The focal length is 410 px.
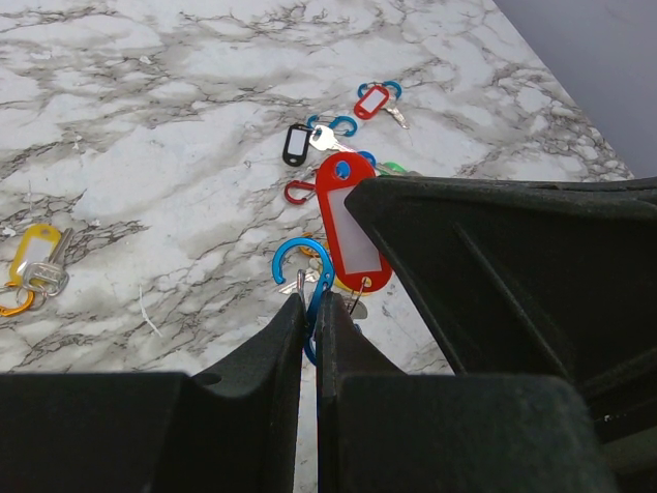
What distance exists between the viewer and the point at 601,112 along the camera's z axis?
0.546 m

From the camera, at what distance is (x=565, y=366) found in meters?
0.095

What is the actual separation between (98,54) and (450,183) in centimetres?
40.4

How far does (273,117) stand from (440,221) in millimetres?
319

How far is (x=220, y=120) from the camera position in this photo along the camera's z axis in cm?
38.2

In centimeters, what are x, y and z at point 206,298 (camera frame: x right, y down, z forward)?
(-9.1, 3.9, 30.2)

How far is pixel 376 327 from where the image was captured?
32.4 cm

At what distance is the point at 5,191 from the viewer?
0.303 meters

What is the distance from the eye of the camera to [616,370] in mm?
86

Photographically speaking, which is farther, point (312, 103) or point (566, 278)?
point (312, 103)

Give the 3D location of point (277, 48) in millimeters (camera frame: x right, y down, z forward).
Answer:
(-56, -218, 447)

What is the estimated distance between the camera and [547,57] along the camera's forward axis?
594 mm

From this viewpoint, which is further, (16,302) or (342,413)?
(16,302)

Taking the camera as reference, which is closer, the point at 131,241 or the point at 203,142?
the point at 131,241

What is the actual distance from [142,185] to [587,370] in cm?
32.9

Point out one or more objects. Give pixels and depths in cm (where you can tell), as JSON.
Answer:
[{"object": "red tag", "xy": [350, 221], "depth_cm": 14.0}, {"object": "orange carabiner", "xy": [11, 303], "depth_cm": 26.9}, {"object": "blue carabiner keyring", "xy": [304, 265]}, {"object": "yellow-tagged key", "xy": [34, 257], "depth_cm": 28.0}, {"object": "black tag", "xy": [296, 144], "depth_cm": 38.5}]

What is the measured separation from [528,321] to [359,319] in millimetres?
229

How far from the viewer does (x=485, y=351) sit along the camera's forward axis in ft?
0.371
